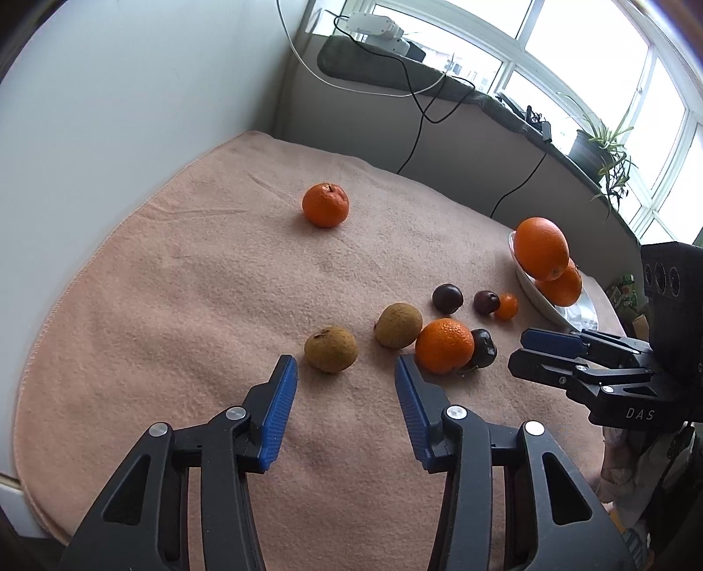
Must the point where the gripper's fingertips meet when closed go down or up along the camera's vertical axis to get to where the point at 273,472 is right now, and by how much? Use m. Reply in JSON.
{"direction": "down", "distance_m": 0.047}

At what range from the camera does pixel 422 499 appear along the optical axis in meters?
0.106

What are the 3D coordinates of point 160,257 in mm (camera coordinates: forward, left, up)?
(154, 129, 24)

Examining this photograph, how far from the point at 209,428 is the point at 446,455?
2.75 inches

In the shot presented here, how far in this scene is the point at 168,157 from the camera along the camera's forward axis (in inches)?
7.26

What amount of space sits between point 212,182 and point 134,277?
5.35 inches

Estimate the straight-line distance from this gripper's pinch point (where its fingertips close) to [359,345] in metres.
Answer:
0.033

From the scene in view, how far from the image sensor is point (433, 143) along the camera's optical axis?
1.465 ft

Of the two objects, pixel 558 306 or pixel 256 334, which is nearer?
pixel 256 334

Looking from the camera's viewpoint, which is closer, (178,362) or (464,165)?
(178,362)

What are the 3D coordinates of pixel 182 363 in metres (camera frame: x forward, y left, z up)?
(0.117, 0.084, -0.037)

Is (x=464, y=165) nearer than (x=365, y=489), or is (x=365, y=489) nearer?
(x=365, y=489)

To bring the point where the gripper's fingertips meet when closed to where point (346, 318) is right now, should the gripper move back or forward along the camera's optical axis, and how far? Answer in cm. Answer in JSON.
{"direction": "forward", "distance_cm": 4.2}

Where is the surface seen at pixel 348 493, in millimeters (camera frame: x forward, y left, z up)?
(101, -1, -95)

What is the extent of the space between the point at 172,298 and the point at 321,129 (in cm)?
45.3

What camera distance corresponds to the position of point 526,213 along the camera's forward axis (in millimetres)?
520

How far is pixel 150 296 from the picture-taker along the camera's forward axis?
5.29 inches

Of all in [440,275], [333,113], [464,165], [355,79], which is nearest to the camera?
[440,275]

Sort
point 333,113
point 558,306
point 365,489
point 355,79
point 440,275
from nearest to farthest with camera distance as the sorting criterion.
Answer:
point 365,489 < point 440,275 < point 558,306 < point 355,79 < point 333,113

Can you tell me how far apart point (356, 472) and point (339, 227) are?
19.6cm

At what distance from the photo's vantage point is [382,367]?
0.156 meters

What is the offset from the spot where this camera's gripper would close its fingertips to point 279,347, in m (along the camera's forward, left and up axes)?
(0.014, 0.037, 0.004)

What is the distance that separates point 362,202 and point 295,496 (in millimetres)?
271

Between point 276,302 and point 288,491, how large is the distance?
10.9 centimetres

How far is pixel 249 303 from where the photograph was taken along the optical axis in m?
0.157

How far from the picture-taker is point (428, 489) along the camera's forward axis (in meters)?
0.110

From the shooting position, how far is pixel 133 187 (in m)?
0.152
